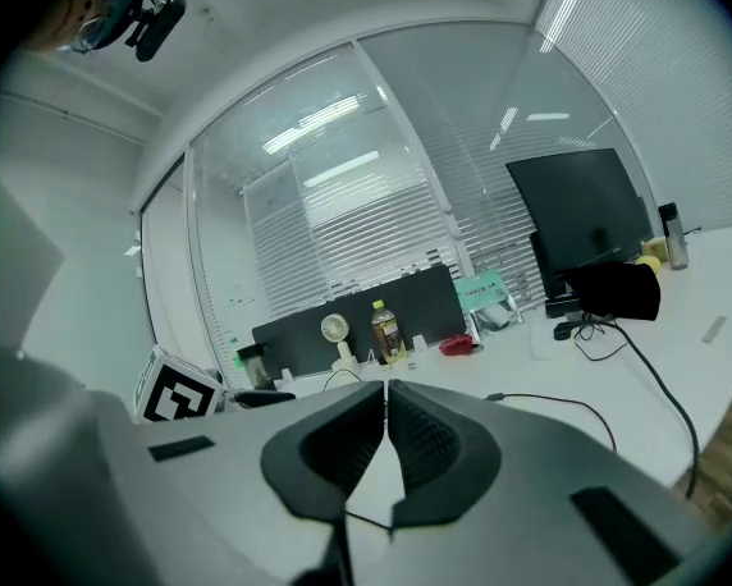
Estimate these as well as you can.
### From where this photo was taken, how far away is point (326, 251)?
Estimated at 73.1cm.

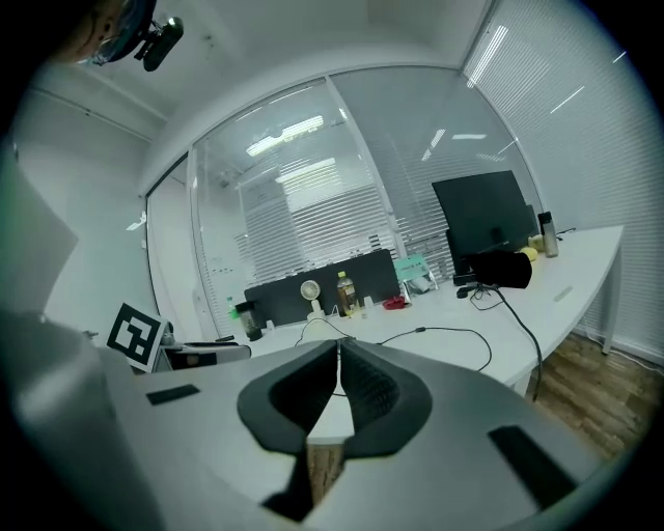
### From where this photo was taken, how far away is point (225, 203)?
Estimated at 90.1cm.

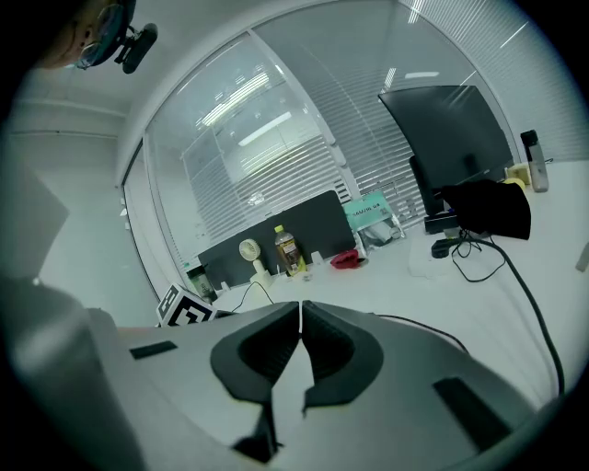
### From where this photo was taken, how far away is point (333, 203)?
Estimated at 48.6cm.

